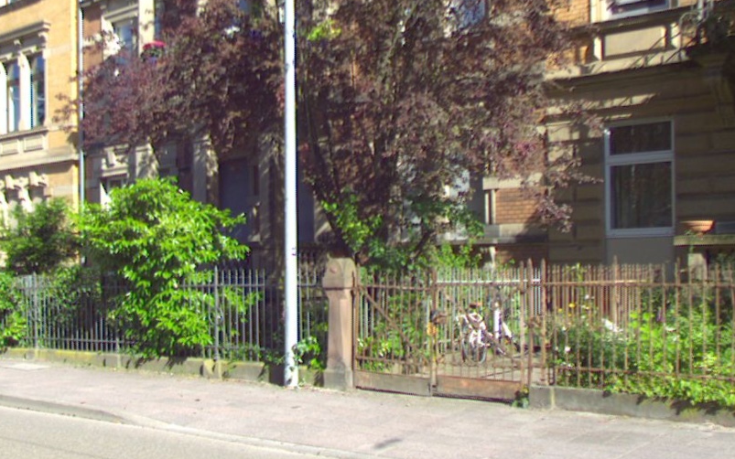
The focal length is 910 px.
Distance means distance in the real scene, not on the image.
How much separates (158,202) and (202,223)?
2.36 feet

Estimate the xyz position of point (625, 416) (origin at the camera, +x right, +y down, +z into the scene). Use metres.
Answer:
(2.37, 1.71, 8.96)

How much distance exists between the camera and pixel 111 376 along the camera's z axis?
40.4ft

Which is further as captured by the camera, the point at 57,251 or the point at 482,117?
the point at 57,251

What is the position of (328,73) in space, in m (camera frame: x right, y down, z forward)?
(-0.56, -2.00, 12.22)

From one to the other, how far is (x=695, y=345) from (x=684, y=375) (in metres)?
0.72

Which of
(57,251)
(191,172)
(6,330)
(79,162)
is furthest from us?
(79,162)

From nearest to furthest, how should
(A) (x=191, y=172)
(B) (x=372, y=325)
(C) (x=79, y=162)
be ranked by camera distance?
(B) (x=372, y=325) → (A) (x=191, y=172) → (C) (x=79, y=162)

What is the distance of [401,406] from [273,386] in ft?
6.67

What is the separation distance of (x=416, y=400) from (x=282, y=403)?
1483mm

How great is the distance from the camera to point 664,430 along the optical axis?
8.39 m

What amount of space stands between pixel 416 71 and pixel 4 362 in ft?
26.8

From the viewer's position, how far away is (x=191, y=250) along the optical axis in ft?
42.4

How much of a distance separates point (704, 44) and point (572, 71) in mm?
2393

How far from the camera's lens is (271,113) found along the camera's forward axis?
15.9m

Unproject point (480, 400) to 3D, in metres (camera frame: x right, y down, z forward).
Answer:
(1.17, 1.79, 10.02)

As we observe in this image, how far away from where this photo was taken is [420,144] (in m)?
12.3

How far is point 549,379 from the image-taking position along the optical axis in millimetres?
9653

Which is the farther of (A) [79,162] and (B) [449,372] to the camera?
(A) [79,162]

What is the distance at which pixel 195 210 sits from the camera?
44.2 feet

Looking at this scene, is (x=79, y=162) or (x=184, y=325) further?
(x=79, y=162)

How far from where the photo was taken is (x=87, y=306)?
15.8 metres

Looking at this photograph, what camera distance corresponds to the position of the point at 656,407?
358 inches
